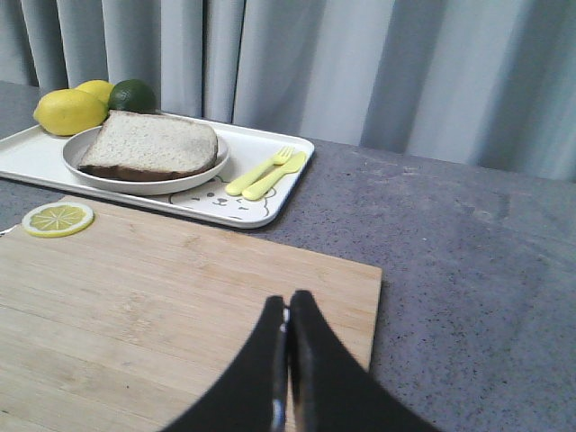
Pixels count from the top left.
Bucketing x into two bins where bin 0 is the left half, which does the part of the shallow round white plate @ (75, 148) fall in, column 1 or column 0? column 0
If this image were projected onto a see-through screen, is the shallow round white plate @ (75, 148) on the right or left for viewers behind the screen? right
